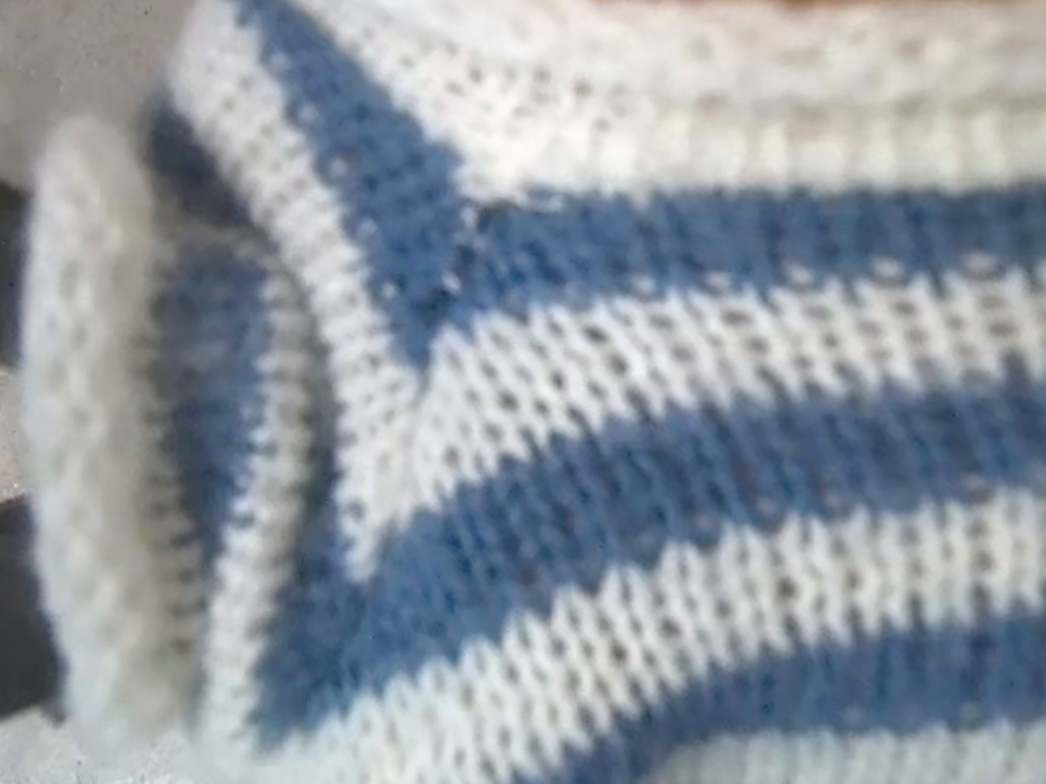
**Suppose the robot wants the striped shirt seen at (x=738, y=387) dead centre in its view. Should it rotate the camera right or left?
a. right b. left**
a

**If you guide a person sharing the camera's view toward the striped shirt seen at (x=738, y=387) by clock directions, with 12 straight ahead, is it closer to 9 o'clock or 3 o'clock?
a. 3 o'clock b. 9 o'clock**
a

